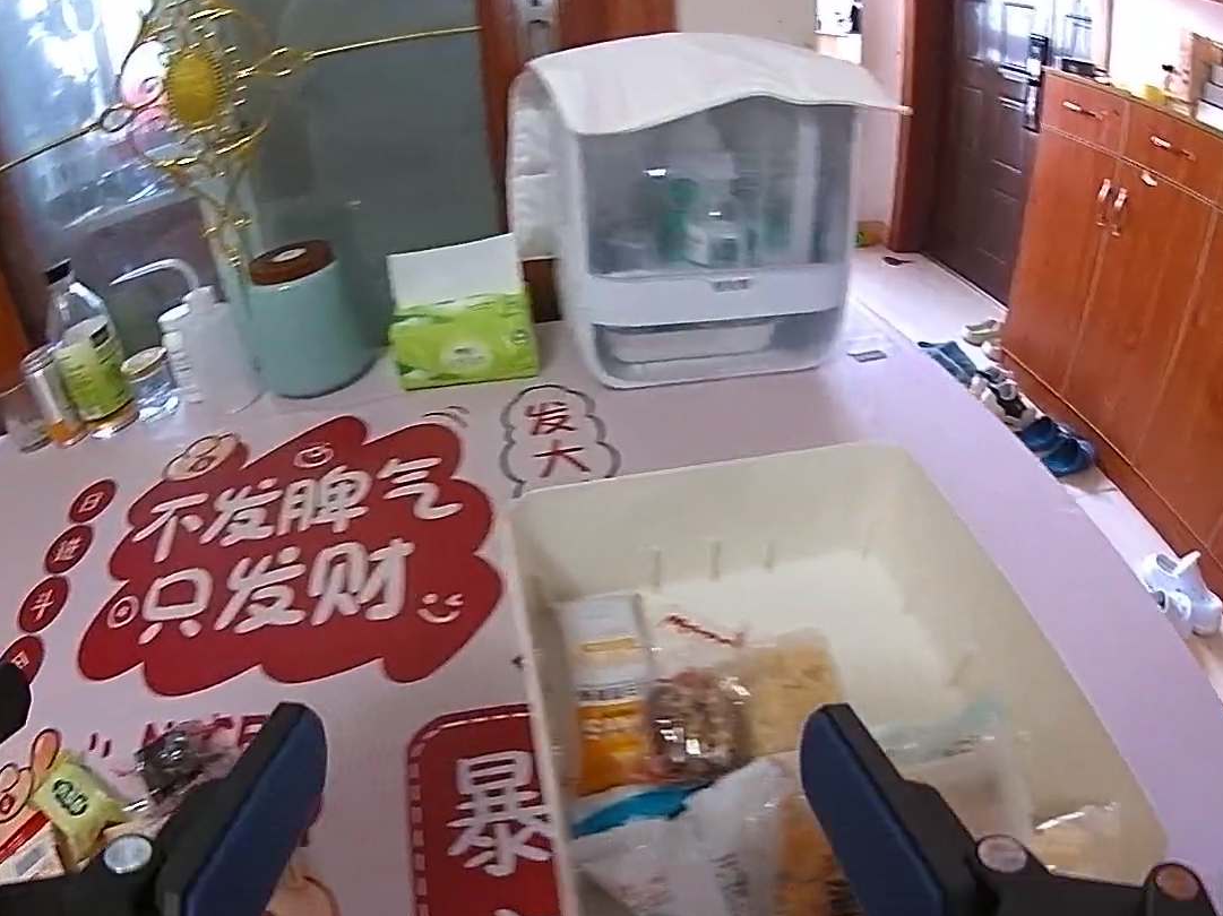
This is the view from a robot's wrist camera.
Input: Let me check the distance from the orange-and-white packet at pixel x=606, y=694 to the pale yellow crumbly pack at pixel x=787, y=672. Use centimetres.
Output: 9.3
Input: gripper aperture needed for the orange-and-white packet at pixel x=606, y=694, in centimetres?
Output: 3.9
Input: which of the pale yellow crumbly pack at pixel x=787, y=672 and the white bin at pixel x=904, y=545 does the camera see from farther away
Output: white bin
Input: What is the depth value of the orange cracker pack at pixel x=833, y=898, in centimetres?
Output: 20.1
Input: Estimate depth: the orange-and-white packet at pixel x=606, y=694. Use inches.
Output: 13.3
